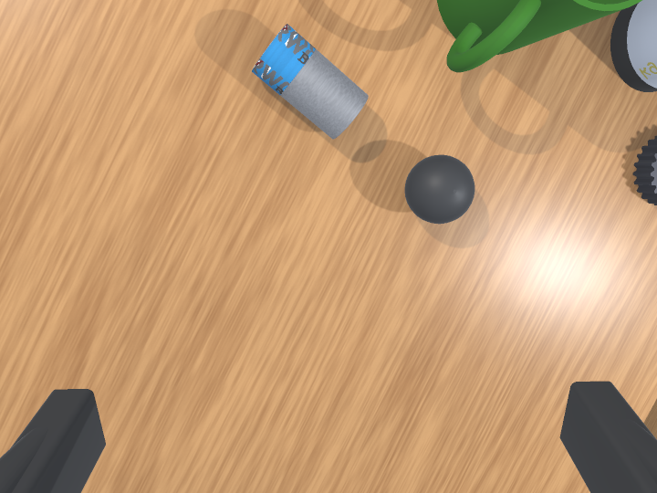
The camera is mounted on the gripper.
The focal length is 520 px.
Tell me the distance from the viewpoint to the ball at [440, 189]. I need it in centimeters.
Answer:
It's roughly 30.4 centimeters from the lens.
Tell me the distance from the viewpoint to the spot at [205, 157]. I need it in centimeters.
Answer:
It's roughly 31.2 centimeters from the lens.
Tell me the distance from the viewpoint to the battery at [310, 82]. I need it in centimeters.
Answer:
It's roughly 28.7 centimeters from the lens.
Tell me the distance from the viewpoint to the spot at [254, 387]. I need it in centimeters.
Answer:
It's roughly 34.1 centimeters from the lens.
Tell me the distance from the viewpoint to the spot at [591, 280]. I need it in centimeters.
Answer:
It's roughly 38.6 centimeters from the lens.
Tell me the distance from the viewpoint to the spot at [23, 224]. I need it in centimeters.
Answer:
It's roughly 29.6 centimeters from the lens.
